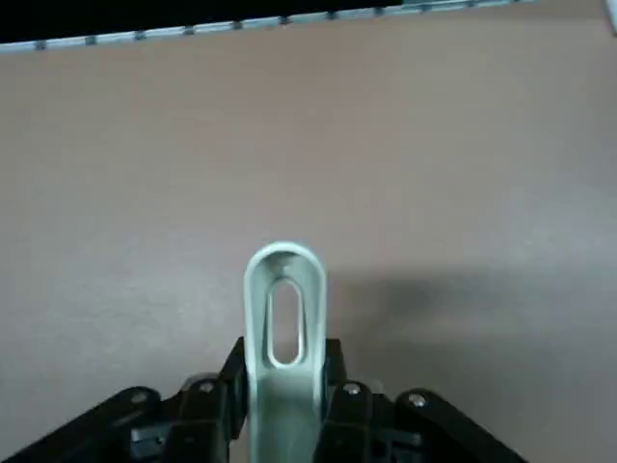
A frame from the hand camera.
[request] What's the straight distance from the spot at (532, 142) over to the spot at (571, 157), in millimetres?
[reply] ~33 millimetres.
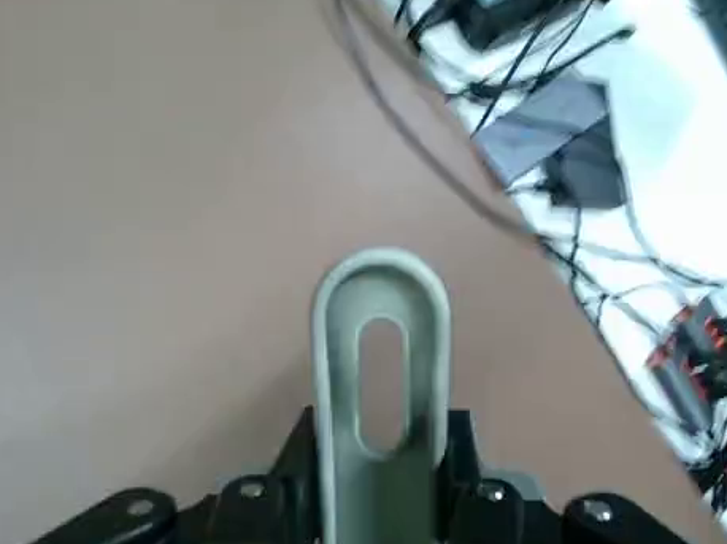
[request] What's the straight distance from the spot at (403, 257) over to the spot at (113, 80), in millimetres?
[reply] ~448 millimetres.
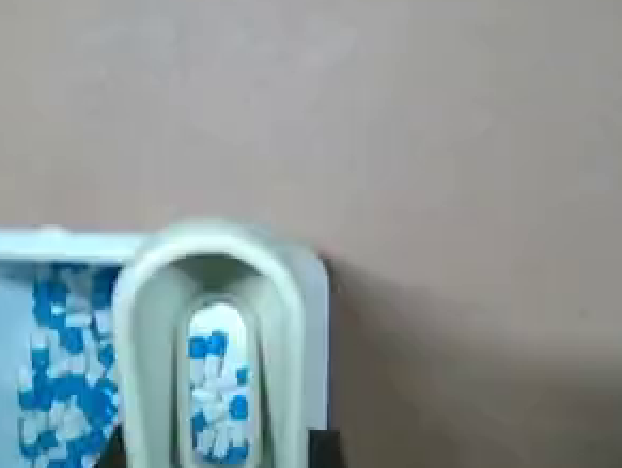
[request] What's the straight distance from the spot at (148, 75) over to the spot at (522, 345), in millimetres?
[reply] ~198 millimetres.
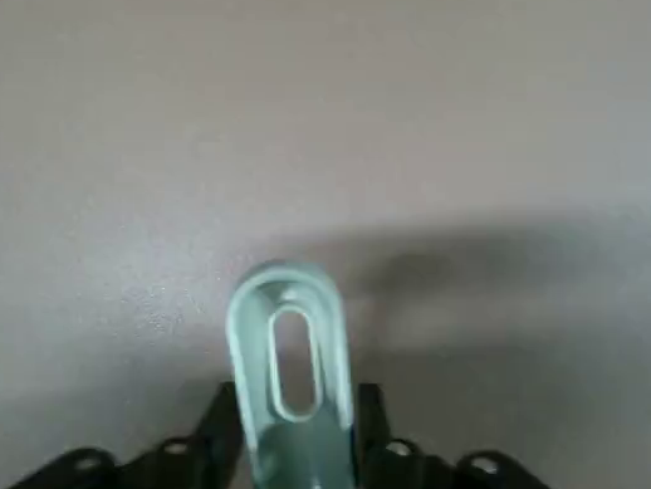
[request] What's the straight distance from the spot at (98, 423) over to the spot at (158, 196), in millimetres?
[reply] ~106 millimetres.
